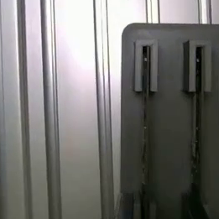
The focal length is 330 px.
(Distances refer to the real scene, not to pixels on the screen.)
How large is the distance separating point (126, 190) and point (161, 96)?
0.073 meters

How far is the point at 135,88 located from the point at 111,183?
80 millimetres

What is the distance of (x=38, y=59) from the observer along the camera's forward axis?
0.248 metres

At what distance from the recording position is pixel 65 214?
0.841 ft

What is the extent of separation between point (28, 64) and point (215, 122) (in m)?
0.144

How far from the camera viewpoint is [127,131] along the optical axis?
0.798 feet

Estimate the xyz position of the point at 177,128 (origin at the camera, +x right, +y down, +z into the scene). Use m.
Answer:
(0.050, 0.013, 0.241)

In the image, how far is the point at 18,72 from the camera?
24.9 cm

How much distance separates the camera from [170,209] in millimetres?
245

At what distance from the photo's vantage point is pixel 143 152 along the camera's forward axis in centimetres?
24.1

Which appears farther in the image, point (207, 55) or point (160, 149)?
point (160, 149)

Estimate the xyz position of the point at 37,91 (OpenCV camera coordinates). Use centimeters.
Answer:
(-5.3, -1.4, 25.0)

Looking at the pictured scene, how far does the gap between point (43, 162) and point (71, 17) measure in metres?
0.110

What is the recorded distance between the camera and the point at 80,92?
0.249m

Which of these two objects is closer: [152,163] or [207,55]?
[207,55]

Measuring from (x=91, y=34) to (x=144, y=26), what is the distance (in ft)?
0.131

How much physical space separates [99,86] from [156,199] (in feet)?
0.305

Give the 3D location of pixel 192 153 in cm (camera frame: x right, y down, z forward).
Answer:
(6.1, 3.2, 24.0)

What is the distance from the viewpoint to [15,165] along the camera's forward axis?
25.5 cm

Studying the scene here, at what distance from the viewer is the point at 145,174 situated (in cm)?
24.1
